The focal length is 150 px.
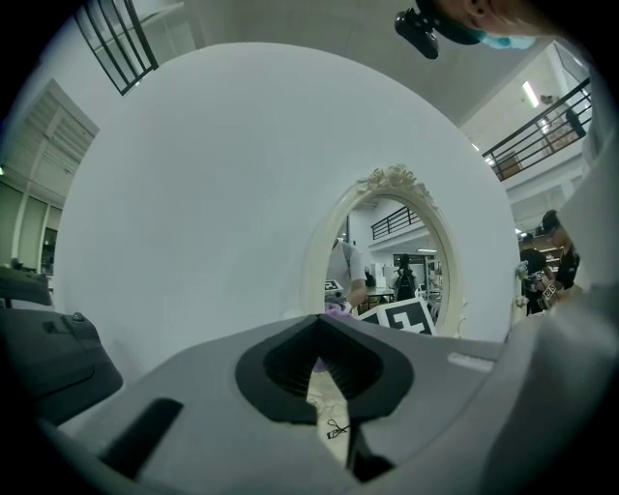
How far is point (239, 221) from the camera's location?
11.95 inches

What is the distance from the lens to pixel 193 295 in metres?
0.26

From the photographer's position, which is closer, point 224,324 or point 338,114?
point 224,324

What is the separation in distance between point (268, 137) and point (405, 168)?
0.42 m

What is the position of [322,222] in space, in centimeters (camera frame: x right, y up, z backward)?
(2.2, 5.3, -33.6)

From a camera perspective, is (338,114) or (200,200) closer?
(200,200)

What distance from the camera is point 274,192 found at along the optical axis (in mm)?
328

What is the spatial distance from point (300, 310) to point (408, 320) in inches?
8.67

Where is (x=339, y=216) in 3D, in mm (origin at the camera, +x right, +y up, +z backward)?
(64, 71, -341)

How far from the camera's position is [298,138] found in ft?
1.20

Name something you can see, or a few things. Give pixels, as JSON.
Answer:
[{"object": "mirror", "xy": [397, 261]}]

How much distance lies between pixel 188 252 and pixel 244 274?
0.14m

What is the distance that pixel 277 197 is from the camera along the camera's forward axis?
12.90 inches

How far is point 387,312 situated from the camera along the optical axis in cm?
14.2

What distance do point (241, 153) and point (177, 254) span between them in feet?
0.99

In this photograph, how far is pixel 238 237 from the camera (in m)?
0.30

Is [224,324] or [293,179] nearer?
[224,324]

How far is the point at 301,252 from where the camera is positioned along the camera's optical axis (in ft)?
1.05
